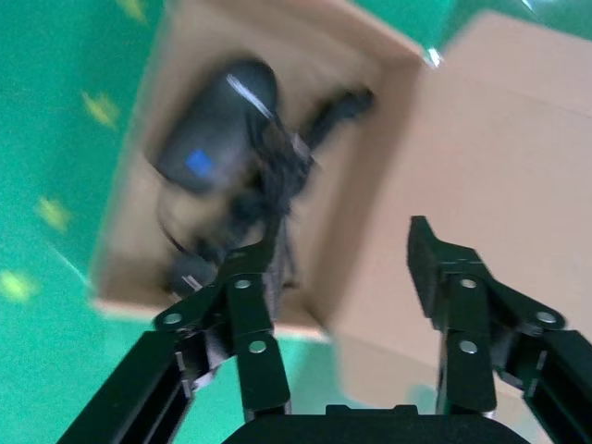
foreground pick, point (13,60) vs point (145,127): point (13,60)
depth to point (49,319) (centimetres): 26.7
depth reading for point (60,340) (centimetres): 27.3
depth to point (272,115) (centimetres): 28.3
point (96,173) depth (centimetres): 25.9
point (296,51) depth estimate (centimetres): 29.4
